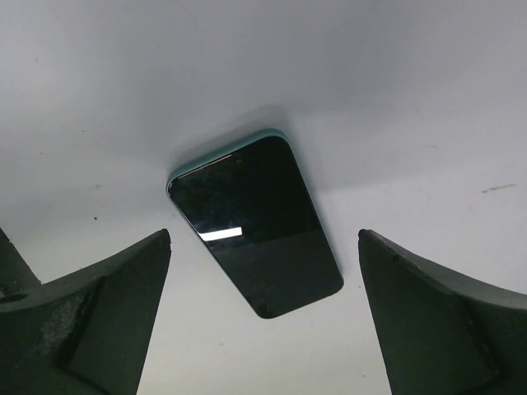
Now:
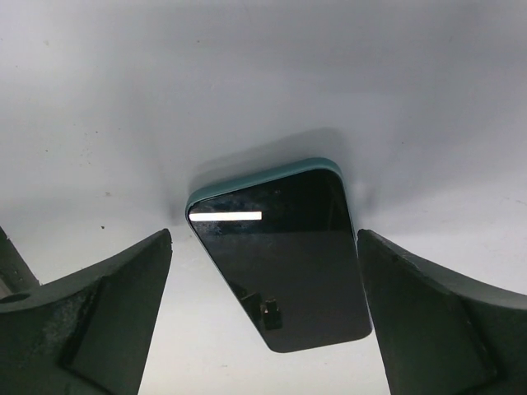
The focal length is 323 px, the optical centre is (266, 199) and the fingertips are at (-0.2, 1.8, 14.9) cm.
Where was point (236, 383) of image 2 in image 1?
[235, 361]
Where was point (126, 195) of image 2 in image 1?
[113, 185]
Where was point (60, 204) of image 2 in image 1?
[55, 202]
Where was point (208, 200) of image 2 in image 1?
[184, 176]
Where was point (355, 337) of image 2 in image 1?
[331, 291]
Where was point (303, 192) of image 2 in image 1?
[260, 159]
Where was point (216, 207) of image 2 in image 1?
[191, 181]
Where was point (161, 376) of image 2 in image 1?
[162, 360]
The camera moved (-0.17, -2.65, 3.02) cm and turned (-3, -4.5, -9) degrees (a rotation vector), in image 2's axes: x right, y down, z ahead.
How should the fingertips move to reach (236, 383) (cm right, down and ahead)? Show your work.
Same point in image 1: (235, 361)
Lens distortion: small
Without the rotation = (235, 361) rotated by (3, 4.5, 9) degrees = (238, 335)
Disparity in y = 335 − 383 = -48 px
Pixels from centre = 335 − 199 = 136 px
Depth = (focal length × move down − pixels from centre × move ahead) ÷ disparity = (323 × (-2.65) − 136 × 3.02) ÷ (-48) = (-855.95 − 410.72) ÷ (-48) = -1266.67 ÷ (-48) = 26.4 cm
Right of the camera = (x − centre x) × depth ÷ focal length = (236 − 266) × 26.4 ÷ 323 = -2.5 cm
Down from the camera = (y − centre y) × depth ÷ focal length = (383 − 199) × 26.4 ÷ 323 = 15.0 cm
From the fingertips = (right, down, depth) − fingertips = (-2.5, 15.0, 26.4) − (-0.2, 1.8, 14.9) = (-2.3, 13.2, 11.5) cm
Would the fingertips close on that exact spot? no
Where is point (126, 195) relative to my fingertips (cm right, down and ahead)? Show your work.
Same point in image 1: (113, 185)
Lens distortion: small
Without the rotation = (113, 185) rotated by (3, 4.5, 9) degrees = (147, 148)
Disparity in y = 148 − 195 = -47 px
Pixels from centre = 148 − 199 = -51 px
Depth = (focal length × move down − pixels from centre × move ahead) ÷ disparity = (323 × (-2.65) − (-51) × 3.02) ÷ (-47) = (-855.95 − (-154.02)) ÷ (-47) = -701.93 ÷ (-47) = 14.9 cm
Right of the camera = (x − centre x) × depth ÷ focal length = (126 − 266) × 14.9 ÷ 323 = -6.5 cm
Down from the camera = (y − centre y) × depth ÷ focal length = (195 − 199) × 14.9 ÷ 323 = -0.2 cm
From the fingertips = (right, down, depth) − fingertips = (-6.5, -0.2, 14.9) − (-0.2, 1.8, 14.9) = (-6.3, -2.0, 0.0) cm
Would the fingertips close on that exact spot? no
